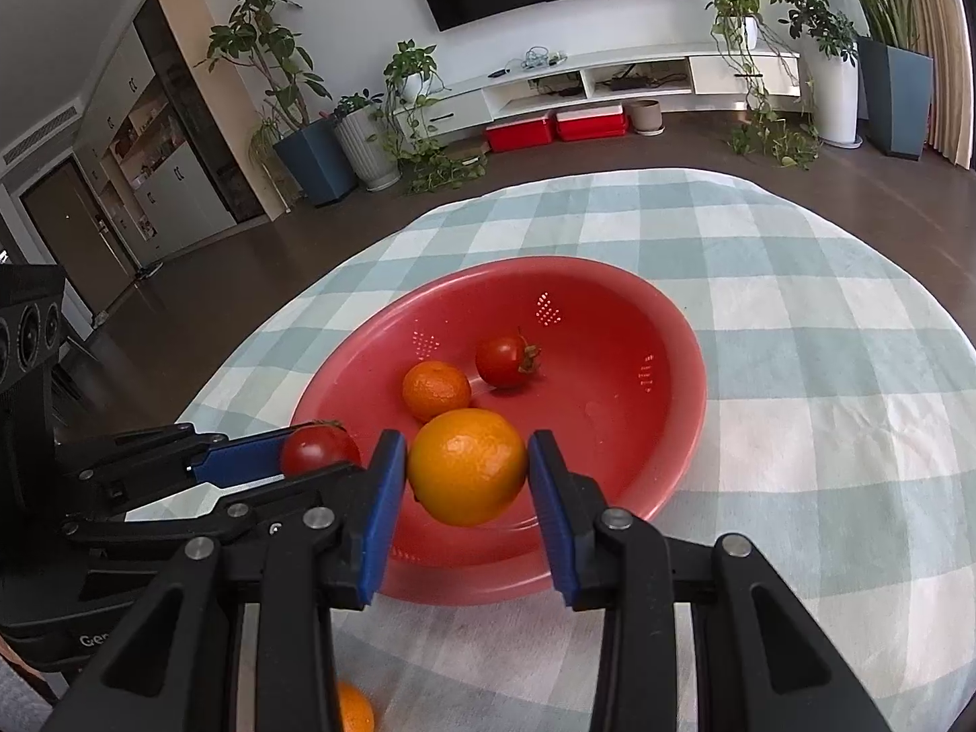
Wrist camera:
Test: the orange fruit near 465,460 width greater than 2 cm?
Yes.
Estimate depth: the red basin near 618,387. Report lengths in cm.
20.5 cm.
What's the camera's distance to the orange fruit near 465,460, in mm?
110 mm.
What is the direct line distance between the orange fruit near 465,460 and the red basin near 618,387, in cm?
12.5 cm.
